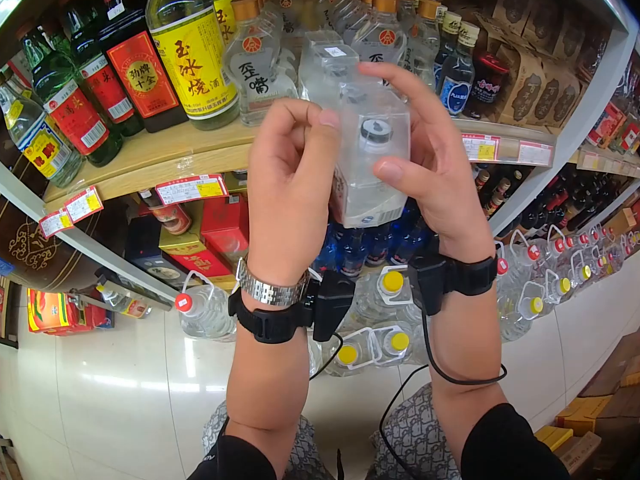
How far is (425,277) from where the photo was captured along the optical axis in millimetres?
226

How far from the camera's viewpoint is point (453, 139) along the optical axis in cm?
17.1

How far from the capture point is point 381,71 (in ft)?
0.496

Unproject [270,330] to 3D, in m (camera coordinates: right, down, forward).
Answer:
(-0.039, 0.073, 0.199)

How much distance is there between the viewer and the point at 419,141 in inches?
8.10

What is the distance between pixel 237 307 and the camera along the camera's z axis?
20.8 cm

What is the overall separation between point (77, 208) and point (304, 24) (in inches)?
18.79

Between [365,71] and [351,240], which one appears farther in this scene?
[351,240]

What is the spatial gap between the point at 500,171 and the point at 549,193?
0.183 m

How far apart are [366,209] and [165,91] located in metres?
0.274

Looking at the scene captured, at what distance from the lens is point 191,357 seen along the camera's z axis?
0.738 metres

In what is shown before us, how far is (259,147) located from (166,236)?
46.8 centimetres

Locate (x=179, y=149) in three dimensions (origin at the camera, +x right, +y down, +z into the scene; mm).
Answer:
(-164, -108, 265)

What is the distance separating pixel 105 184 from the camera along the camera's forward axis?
0.260 meters

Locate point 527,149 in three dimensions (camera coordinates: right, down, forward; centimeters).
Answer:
(30.6, -13.3, 27.8)

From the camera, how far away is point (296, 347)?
0.237 m

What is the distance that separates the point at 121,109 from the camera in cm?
24.6

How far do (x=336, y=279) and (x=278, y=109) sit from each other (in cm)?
14.2

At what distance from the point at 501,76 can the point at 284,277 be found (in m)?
0.340
